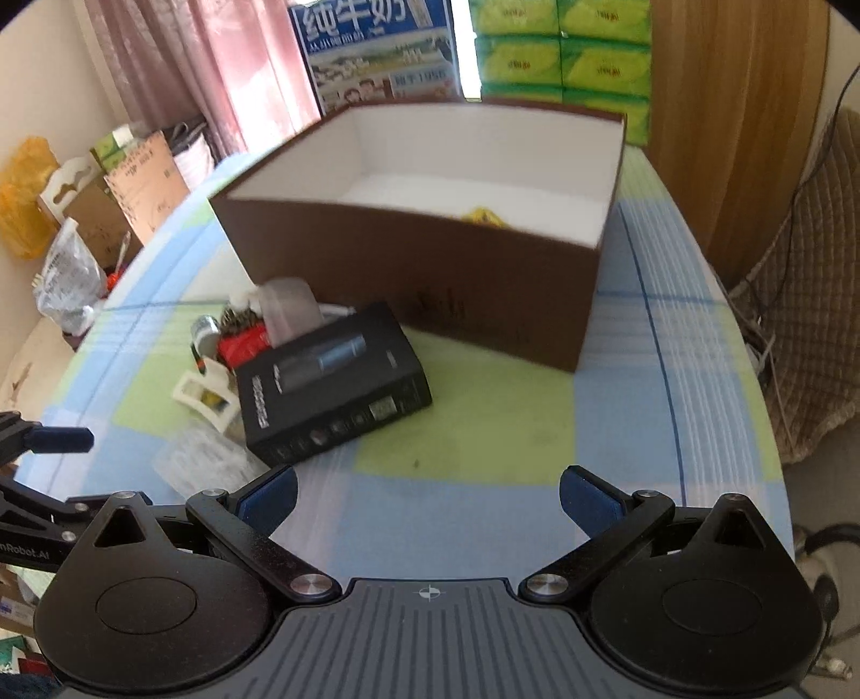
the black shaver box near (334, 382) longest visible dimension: 13 centimeters
